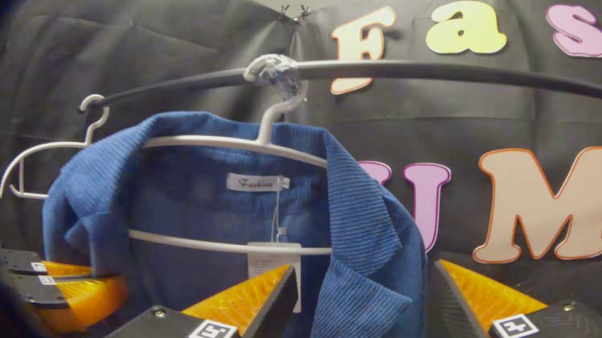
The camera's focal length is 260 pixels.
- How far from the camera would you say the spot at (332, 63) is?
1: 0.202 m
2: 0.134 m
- 1
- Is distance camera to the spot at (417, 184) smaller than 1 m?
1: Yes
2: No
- 1
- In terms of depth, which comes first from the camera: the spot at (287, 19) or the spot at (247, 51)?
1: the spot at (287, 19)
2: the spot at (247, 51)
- 2
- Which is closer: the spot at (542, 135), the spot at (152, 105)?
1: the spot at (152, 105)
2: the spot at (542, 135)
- 2
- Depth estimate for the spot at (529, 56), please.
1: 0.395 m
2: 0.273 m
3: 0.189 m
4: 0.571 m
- 1
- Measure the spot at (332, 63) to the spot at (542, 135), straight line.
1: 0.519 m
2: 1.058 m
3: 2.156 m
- 1
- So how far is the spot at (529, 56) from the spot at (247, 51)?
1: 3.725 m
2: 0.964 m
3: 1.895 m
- 2
